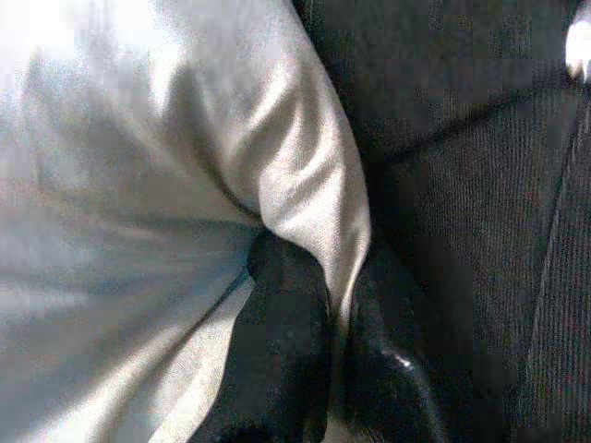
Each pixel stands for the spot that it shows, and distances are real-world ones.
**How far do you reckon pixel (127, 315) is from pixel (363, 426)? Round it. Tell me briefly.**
The distance is about 6 cm.

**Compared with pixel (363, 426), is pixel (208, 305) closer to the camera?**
no

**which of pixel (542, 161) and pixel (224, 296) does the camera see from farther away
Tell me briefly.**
Pixel (224, 296) is farther.

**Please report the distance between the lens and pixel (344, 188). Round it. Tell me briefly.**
About 7 cm from the camera.

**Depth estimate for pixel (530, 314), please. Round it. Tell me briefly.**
Approximately 8 cm.

